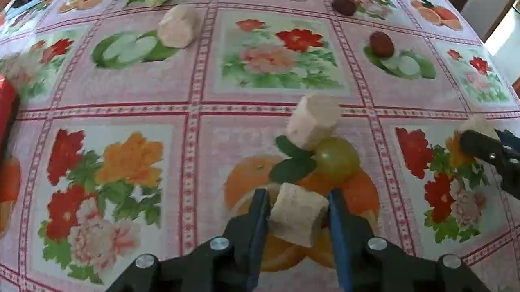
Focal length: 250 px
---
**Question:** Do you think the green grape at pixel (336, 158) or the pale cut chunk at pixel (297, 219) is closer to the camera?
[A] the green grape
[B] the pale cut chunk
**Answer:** B

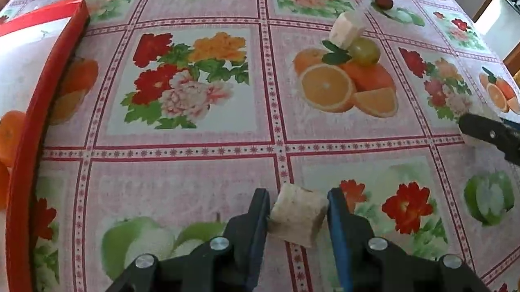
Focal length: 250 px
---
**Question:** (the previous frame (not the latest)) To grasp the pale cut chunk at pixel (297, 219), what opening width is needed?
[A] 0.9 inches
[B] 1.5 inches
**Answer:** A

